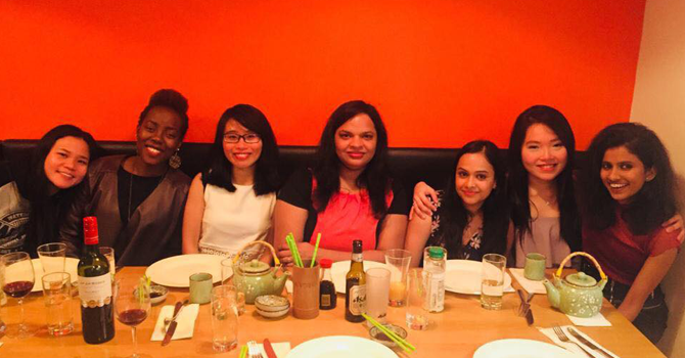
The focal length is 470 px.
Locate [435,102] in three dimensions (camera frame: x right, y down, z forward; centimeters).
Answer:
(57, -47, 290)

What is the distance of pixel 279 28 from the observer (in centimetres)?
279

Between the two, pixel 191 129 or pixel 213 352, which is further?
pixel 191 129

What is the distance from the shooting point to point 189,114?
287cm

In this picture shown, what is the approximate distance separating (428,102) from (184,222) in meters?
1.58

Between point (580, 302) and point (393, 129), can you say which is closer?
point (580, 302)

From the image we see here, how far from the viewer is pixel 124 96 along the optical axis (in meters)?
2.85

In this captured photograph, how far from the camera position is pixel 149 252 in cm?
251

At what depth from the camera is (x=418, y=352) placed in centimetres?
125

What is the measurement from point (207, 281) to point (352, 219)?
3.25ft

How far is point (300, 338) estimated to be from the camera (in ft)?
4.31

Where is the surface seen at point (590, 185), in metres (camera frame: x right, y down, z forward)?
(1.23, 0.03, 2.35)

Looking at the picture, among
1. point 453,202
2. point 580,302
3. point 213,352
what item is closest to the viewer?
point 213,352

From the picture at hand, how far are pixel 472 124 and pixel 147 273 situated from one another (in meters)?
2.07

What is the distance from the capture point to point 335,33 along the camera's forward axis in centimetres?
280

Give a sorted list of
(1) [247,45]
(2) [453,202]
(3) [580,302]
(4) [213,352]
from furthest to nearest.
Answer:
(1) [247,45], (2) [453,202], (3) [580,302], (4) [213,352]

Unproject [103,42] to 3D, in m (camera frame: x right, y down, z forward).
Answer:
(-1.40, -0.80, 2.78)

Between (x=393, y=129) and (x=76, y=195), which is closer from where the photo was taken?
(x=76, y=195)

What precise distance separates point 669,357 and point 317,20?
8.62 ft

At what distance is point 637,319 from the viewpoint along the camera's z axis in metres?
2.26

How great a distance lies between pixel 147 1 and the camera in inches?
107

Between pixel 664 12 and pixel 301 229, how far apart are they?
7.51 ft

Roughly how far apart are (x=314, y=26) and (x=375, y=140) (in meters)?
0.90
